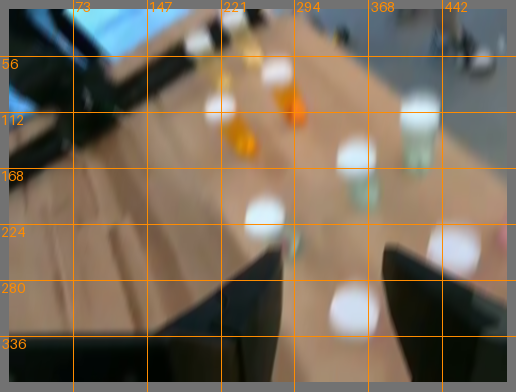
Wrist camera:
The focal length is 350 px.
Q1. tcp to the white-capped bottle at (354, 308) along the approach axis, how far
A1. about 5.9 centimeters

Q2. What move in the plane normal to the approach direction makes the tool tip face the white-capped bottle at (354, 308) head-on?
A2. 1.6 centimeters to the right, then 6.5 centimeters down

